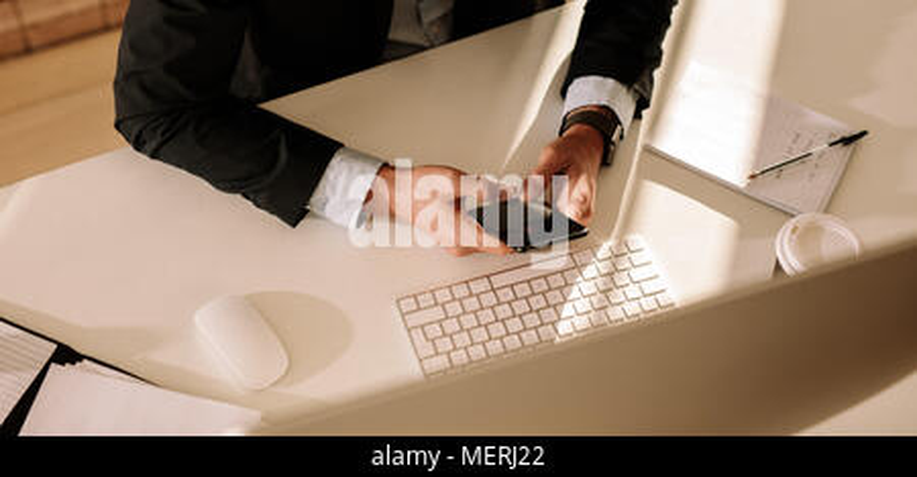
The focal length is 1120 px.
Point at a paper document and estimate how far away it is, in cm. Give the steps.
Location: (125, 408)
Opposite edges: (35, 400), (259, 420)
Apparent span = sqrt((259 - 35)^2 + (420 - 400)^2) = 225 px
Actual span: about 21.2 cm
Depth = focal length * actual span / apparent span = 1120 * 21.2 / 225 = 105.5 cm
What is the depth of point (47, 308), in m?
1.115
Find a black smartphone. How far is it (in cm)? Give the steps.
Location: (526, 225)
Opposite edges: (469, 213), (587, 233)
Apparent span = sqrt((587 - 469)^2 + (233 - 213)^2) = 120 px
Actual span: about 12.5 cm
Depth = focal length * actual span / apparent span = 1120 * 12.5 / 120 = 116.7 cm
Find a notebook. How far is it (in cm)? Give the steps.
Location: (750, 139)
Opposite edges: (667, 104), (840, 178)
Apparent span = sqrt((840 - 667)^2 + (178 - 104)^2) = 188 px
Actual span: about 21.1 cm
Depth = focal length * actual span / apparent span = 1120 * 21.1 / 188 = 125.7 cm
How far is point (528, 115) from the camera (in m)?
1.277
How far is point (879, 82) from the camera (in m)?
1.310
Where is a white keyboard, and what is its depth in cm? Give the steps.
Location: (532, 304)
Opposite edges: (410, 335), (661, 274)
Apparent span = sqrt((661 - 410)^2 + (335 - 274)^2) = 258 px
Actual span: about 26.1 cm
Depth = focal length * actual span / apparent span = 1120 * 26.1 / 258 = 113.3 cm
